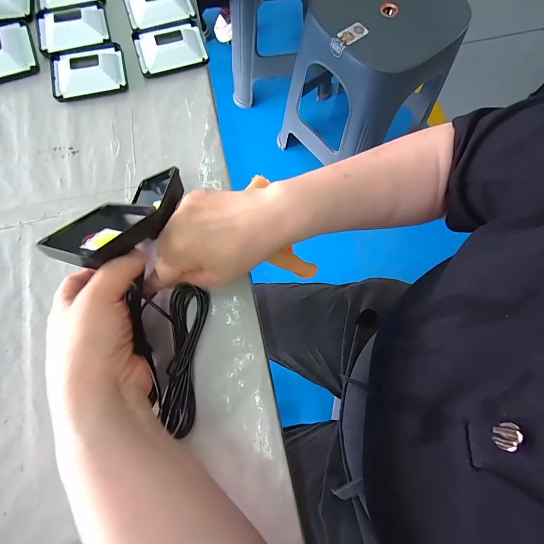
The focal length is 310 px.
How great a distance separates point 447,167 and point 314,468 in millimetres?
380

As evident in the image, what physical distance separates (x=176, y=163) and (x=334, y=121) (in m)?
1.208

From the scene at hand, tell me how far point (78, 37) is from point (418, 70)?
0.722 metres

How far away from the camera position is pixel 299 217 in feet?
0.788

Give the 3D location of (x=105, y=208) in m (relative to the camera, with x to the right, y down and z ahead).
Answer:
(-0.142, -0.055, 0.264)

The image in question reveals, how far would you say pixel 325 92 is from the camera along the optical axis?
1.258 m

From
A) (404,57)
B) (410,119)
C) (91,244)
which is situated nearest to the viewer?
(91,244)

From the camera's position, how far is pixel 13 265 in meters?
0.296

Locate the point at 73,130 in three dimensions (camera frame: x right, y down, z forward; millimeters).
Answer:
(-217, -155, 338)

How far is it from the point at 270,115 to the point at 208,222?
1.158 m

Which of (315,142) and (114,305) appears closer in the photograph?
(114,305)

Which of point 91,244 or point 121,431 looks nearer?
point 121,431

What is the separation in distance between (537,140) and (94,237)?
32.7 cm

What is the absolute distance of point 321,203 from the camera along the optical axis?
24.5 centimetres

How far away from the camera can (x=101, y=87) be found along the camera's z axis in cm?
34.5

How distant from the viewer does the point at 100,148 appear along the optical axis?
33.3cm

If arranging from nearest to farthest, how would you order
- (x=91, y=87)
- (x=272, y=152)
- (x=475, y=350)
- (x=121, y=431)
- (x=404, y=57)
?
(x=121, y=431)
(x=475, y=350)
(x=91, y=87)
(x=404, y=57)
(x=272, y=152)

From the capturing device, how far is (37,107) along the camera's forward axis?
0.343 metres

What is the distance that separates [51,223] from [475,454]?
0.387 metres

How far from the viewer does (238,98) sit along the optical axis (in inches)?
48.36

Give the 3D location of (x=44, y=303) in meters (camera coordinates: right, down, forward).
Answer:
(-0.211, 0.029, 0.288)

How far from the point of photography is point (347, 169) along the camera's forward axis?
0.261m

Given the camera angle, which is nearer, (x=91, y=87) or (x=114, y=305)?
(x=114, y=305)
